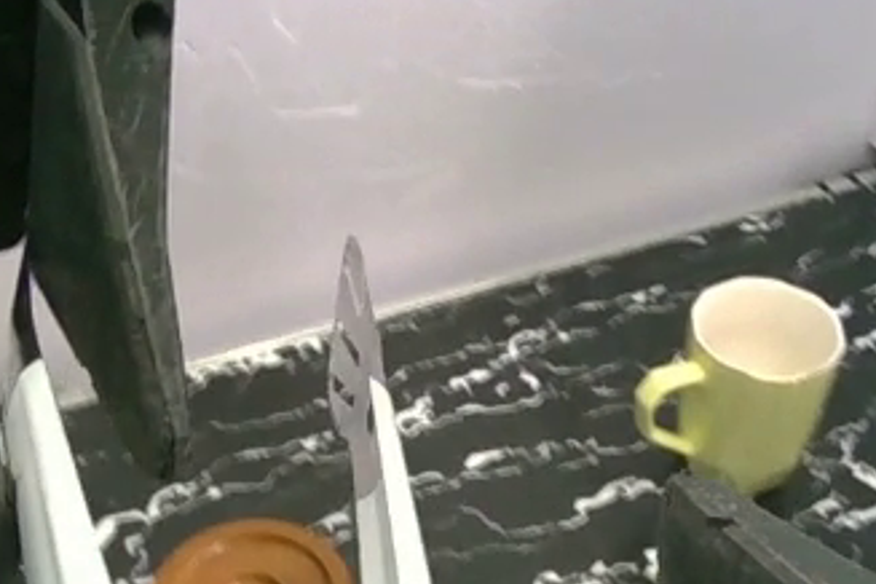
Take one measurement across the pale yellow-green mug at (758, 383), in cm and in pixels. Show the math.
Actual size ≈ 8.3 cm
Edge pixels: (687, 350), (820, 413)
Apparent size = √((820 - 687)² + (413 - 350)²) = 147 px
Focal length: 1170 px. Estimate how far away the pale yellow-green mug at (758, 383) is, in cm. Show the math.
Distance from the camera = focal length · actual size / apparent size = 1170 · 8.3 / 147 = 66.1 cm
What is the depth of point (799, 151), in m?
0.96
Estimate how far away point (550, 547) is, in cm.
67.5
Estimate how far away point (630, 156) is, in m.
0.89
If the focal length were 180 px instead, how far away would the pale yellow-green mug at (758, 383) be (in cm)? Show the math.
Distance from the camera = focal length · actual size / apparent size = 180 · 8.3 / 147 = 10.2 cm
